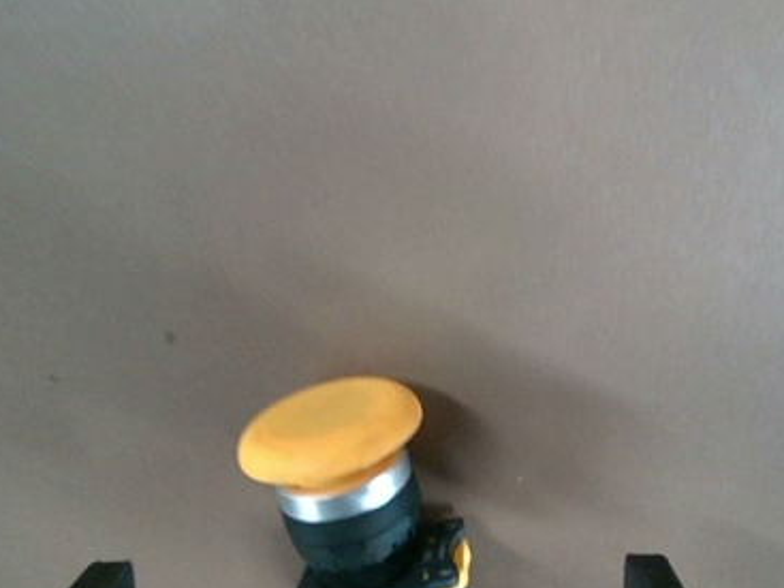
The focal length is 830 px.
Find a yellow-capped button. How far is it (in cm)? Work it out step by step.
Position in the image: (332, 435)
Edges: (243, 467), (419, 408)
Size in the image = √((419 - 243)² + (467 - 408)²) = 186 px
True size ≈ 3.8 cm
Distance from the camera = focal length · true size / size in the image = 830 · 3.8 / 186 = 17.0 cm
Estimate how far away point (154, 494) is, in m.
0.203
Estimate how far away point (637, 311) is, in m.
0.180
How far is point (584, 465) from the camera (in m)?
0.189
